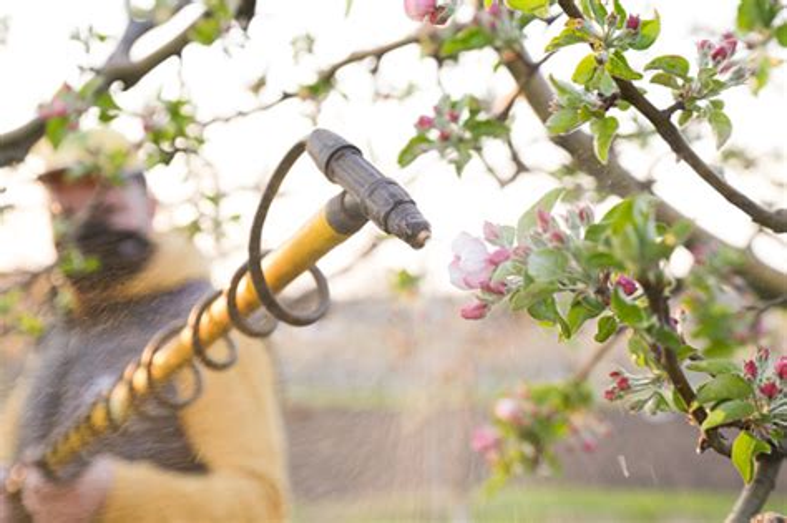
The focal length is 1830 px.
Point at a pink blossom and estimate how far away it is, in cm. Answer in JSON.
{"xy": [469, 263], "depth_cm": 136.2}
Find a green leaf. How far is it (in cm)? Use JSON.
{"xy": [724, 389], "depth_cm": 136.6}
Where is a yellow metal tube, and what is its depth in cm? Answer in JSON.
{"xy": [208, 336], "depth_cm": 182.8}
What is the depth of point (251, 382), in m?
2.35
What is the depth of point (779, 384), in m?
1.38
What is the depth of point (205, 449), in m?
2.33
